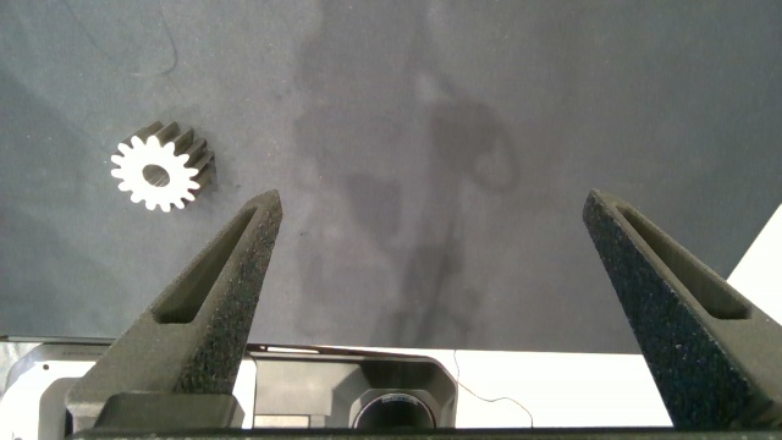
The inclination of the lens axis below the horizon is 59 degrees.
